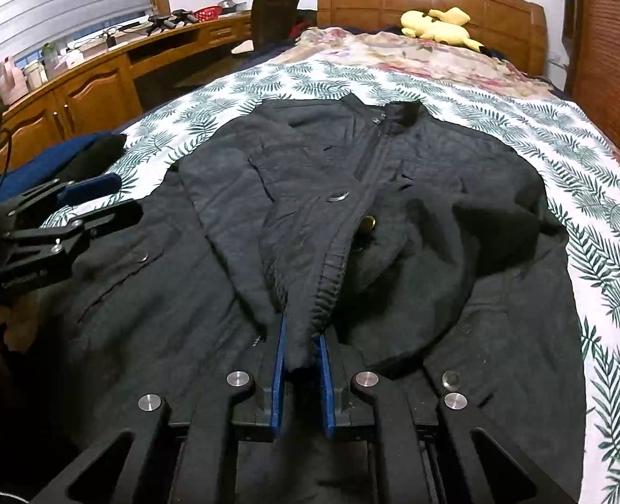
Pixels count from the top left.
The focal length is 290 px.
the spot at (x=308, y=31) further from lens than the wooden desk at (x=82, y=75)
True or false? True.
What's the depth of the spot at (x=147, y=376) in this frame? A rough figure will do. Reply in plain English. The spot at (x=147, y=376) appears at a camera distance of 18 cm.
Which is nearer to us in this shot, the spot at (x=381, y=418) or the spot at (x=309, y=116)? Reply in plain English. Of the two, the spot at (x=381, y=418) and the spot at (x=309, y=116), the one nearest the camera is the spot at (x=381, y=418).
